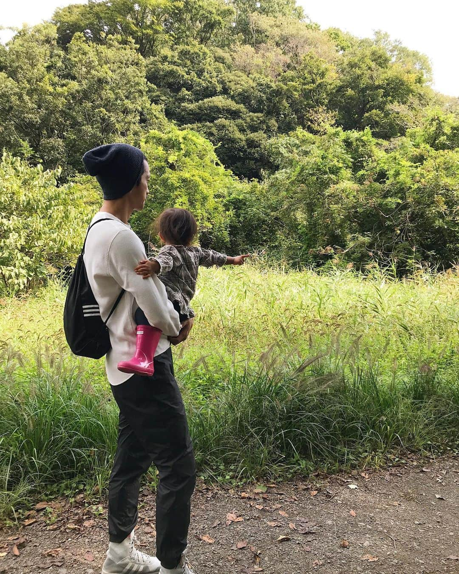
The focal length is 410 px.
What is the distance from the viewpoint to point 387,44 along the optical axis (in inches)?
1168

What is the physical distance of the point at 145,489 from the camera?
2.31 m

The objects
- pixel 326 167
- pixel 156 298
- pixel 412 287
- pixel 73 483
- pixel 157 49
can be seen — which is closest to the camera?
pixel 156 298

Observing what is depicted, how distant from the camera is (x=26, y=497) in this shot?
2168 millimetres

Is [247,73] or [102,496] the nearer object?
[102,496]

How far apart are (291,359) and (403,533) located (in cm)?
141

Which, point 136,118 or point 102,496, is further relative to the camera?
point 136,118

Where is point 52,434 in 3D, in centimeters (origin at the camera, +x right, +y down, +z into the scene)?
(-103, 86, 238)

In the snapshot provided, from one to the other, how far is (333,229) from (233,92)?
55.7 ft

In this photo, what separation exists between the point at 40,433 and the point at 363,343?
2681mm

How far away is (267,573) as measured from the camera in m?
1.79

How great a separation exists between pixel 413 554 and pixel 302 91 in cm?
2540

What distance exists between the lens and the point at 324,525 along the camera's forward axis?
82.4 inches

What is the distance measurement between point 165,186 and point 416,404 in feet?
39.9

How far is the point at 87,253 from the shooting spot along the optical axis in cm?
135

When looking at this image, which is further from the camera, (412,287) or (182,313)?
(412,287)

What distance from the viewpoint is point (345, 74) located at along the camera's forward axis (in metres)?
23.0

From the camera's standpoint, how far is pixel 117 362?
140cm

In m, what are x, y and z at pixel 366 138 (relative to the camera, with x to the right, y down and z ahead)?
(4.17, -4.52, 12.45)

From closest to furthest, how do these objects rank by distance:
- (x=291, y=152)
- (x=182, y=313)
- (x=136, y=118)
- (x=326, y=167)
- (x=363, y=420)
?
1. (x=182, y=313)
2. (x=363, y=420)
3. (x=326, y=167)
4. (x=291, y=152)
5. (x=136, y=118)

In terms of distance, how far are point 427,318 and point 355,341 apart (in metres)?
1.94

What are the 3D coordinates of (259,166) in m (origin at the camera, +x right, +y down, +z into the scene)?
(1.66, -6.67, 22.72)

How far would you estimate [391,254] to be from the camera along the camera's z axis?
10016 mm
